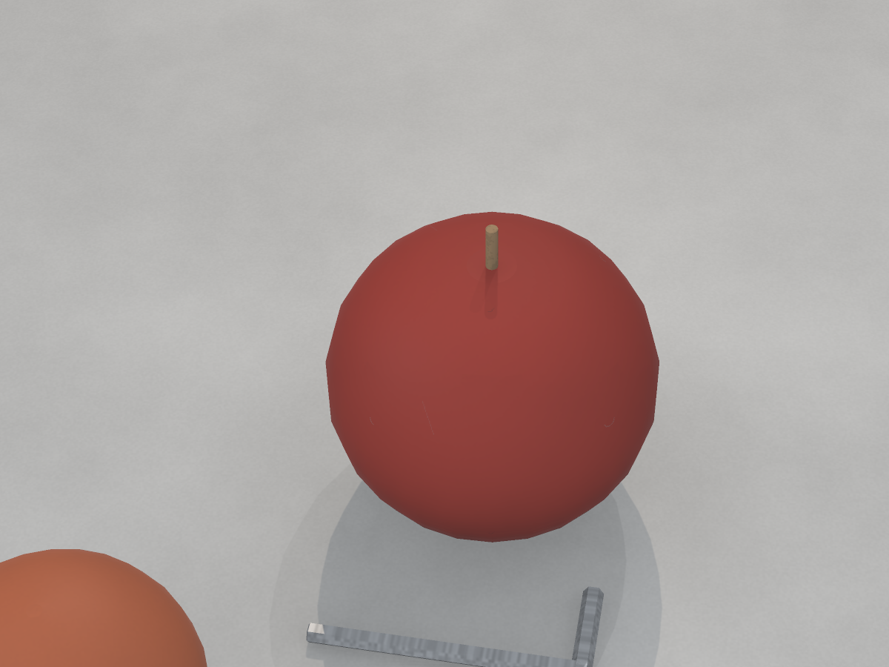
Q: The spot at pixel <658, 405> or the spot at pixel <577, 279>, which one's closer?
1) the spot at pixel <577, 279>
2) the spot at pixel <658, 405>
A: 1
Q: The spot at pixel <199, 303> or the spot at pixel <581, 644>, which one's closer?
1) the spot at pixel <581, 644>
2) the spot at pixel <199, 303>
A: 1
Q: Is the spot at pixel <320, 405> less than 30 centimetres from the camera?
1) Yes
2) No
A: 2
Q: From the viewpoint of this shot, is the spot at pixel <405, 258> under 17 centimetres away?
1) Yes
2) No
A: 2
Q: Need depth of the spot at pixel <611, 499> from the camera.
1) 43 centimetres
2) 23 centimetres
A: 1
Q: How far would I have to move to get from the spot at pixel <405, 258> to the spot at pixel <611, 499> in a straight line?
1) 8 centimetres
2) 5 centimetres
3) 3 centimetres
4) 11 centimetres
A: 1
